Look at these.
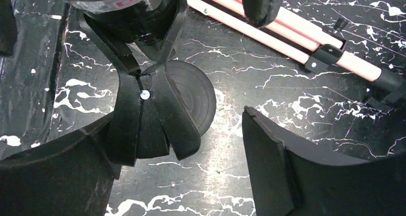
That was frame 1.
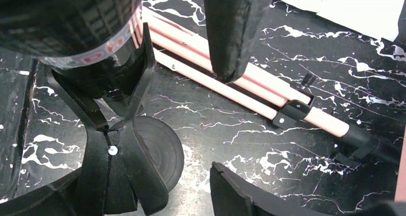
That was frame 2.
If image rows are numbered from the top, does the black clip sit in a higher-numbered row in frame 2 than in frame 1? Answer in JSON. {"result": "yes"}
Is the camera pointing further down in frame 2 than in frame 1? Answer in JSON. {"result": "no"}
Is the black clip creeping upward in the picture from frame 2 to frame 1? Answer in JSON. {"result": "yes"}
